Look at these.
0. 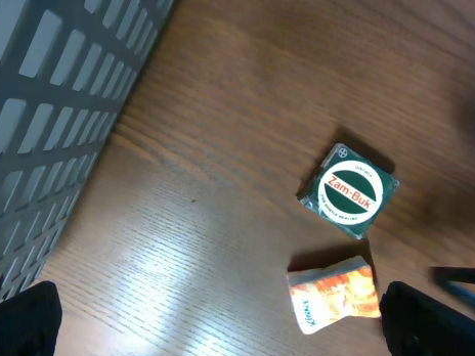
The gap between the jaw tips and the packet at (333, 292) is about 8.9 inches.
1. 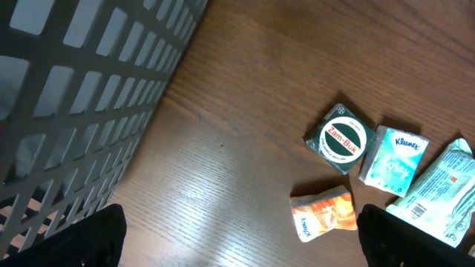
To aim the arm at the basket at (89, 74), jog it 3.2 inches left and 1.7 inches up.
